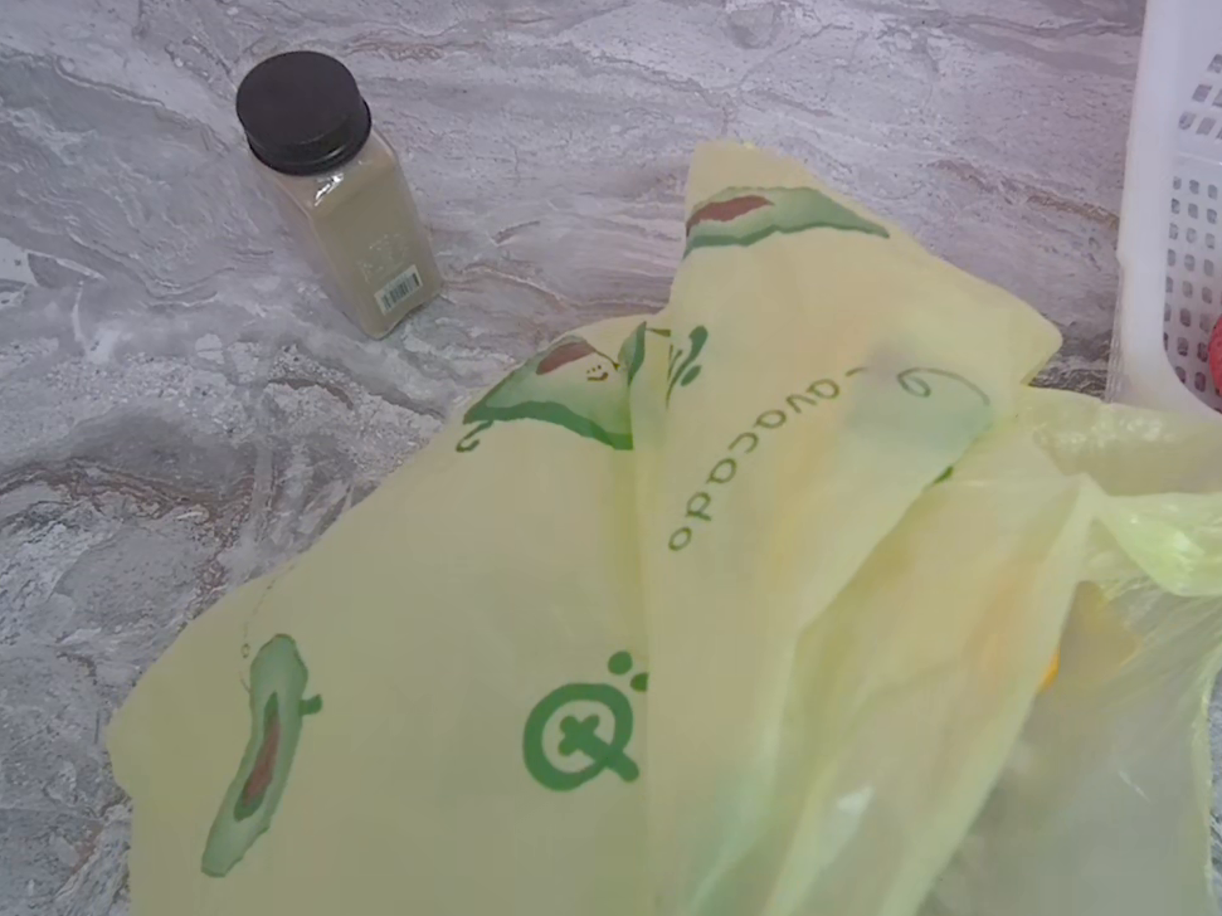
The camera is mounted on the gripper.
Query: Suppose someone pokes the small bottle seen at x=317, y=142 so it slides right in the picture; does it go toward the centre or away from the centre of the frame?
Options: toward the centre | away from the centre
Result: toward the centre
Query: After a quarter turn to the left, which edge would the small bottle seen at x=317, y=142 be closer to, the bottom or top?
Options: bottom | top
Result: bottom
